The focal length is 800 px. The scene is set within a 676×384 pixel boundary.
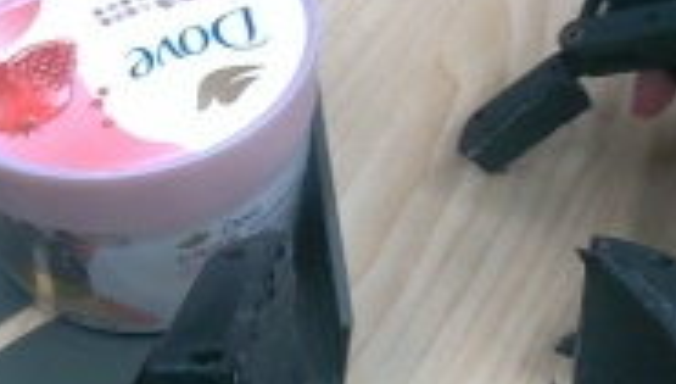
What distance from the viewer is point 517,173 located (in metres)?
0.266

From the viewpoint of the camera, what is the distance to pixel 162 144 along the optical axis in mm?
171

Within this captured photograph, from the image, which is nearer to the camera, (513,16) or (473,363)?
(473,363)

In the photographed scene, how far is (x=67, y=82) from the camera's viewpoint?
17.9 centimetres

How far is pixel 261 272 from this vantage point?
0.096 meters

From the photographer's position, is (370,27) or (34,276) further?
(370,27)

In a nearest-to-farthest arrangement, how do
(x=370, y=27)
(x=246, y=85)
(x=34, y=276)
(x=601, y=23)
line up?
(x=246, y=85) → (x=34, y=276) → (x=601, y=23) → (x=370, y=27)

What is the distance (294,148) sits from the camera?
0.642 feet

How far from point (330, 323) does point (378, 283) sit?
3.6 cm

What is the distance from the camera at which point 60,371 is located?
211 millimetres

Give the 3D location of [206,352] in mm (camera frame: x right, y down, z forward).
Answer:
(-13, 16, 78)

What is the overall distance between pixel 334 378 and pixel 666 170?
141mm

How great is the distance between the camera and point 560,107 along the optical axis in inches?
9.83

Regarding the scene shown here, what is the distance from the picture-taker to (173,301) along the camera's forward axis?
0.206m

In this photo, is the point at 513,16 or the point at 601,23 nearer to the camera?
the point at 601,23

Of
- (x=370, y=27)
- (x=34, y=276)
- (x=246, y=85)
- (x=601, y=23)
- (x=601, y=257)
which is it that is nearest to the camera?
(x=601, y=257)

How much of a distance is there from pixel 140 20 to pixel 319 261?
7.5 centimetres

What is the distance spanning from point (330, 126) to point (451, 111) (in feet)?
0.141

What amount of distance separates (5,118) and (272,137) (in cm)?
5.6

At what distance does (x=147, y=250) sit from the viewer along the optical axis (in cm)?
18.6

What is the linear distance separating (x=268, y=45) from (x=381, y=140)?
3.49 inches

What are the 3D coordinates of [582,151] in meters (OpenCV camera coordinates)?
(0.085, -0.014, 0.274)

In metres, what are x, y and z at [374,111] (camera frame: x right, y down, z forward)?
(0.013, -0.027, 0.279)
